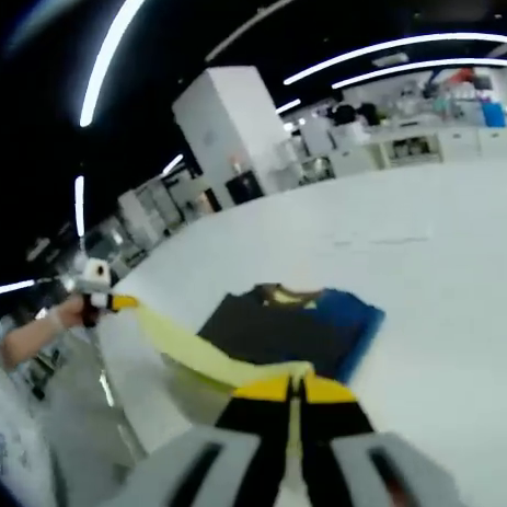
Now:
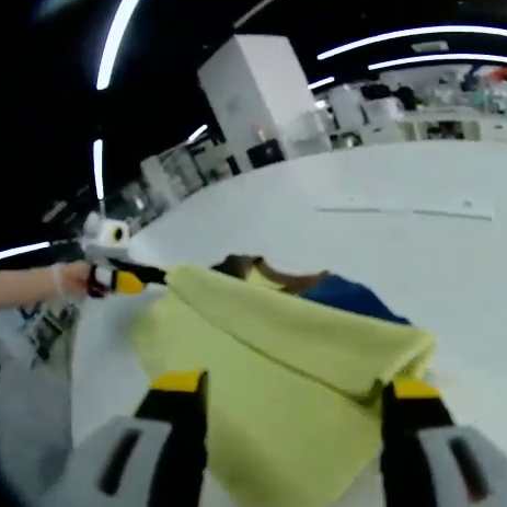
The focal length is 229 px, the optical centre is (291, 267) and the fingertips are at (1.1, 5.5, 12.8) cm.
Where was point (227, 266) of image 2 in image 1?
[256, 293]
